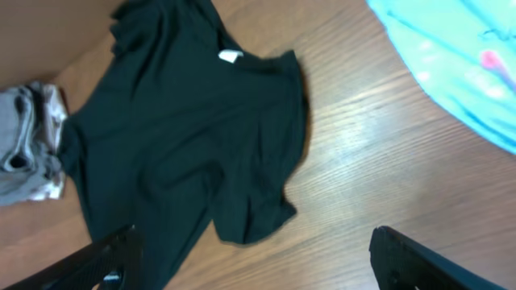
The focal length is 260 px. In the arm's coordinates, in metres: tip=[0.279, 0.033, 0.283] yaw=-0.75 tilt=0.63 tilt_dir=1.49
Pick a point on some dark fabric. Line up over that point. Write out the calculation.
Dark fabric: at (183, 135)
Where the gripper would land: (344, 180)
Offset right in the image ≈ -0.282 m
Offset up in the image ≈ 0.071 m
Image right, in the arm's axes = (cos(yaw), sin(yaw)) = (cos(-0.75), sin(-0.75)) = (0.732, -0.682)
Image up, in the arm's axes = (-sin(yaw), cos(yaw)) = (0.682, 0.732)
Move = offset right × image right + offset up × image up = -0.282 × (0.732, -0.682) + 0.071 × (0.682, 0.732) = (-0.158, 0.244) m
Target = tip + move = (0.279, 0.033) + (-0.158, 0.244) = (0.121, 0.277) m
Length of the move = √((-0.158)² + 0.244²) = 0.291 m
Lined up to begin with (within 0.02 m)? 0.291 ≥ 0.02, so no
